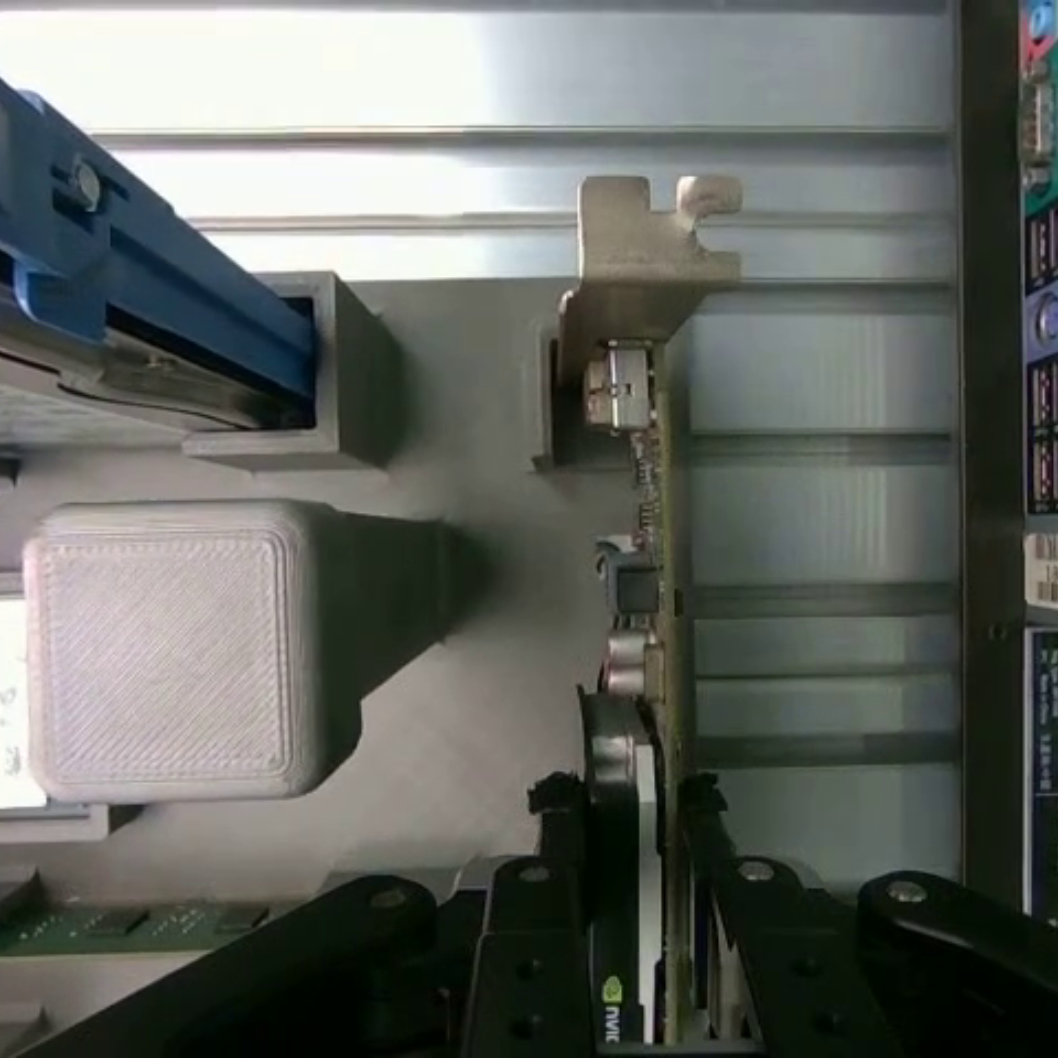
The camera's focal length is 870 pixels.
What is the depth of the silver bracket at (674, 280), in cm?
12.2
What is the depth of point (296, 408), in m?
0.180
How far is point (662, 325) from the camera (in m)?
0.143
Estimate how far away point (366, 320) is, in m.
0.200
